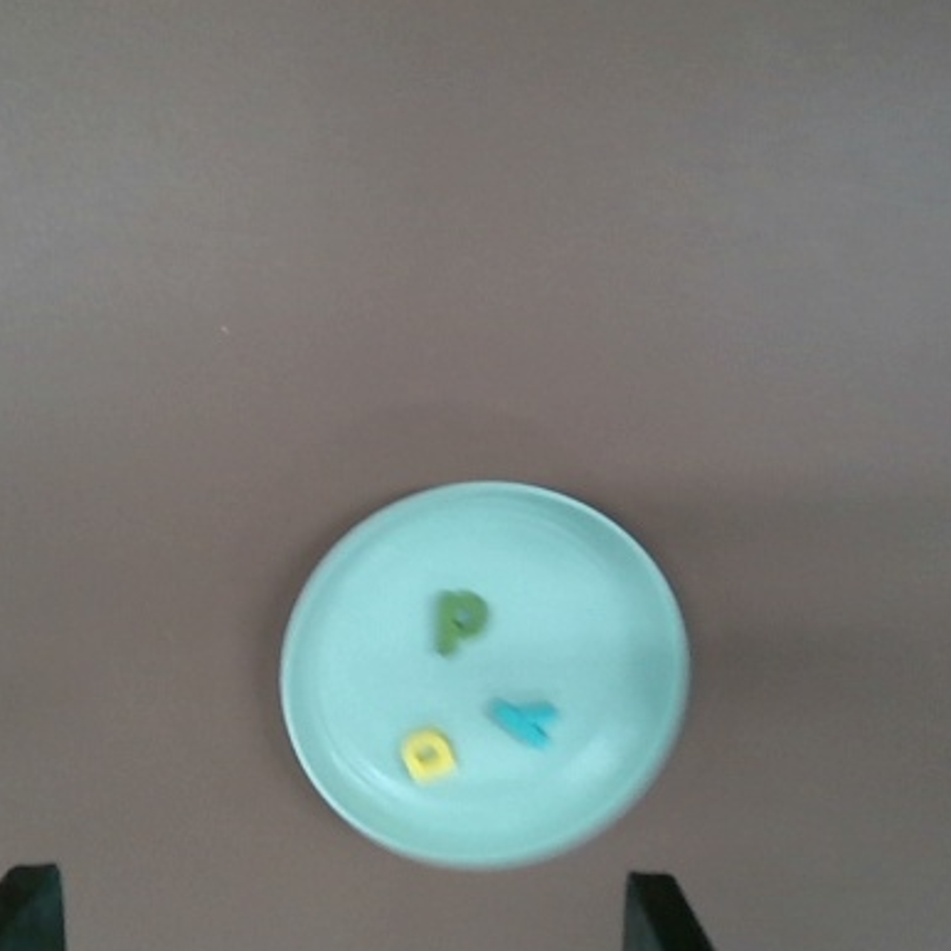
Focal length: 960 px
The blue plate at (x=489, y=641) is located 32.2 cm from the end effector's fingertips.
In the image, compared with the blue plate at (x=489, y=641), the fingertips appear lower.
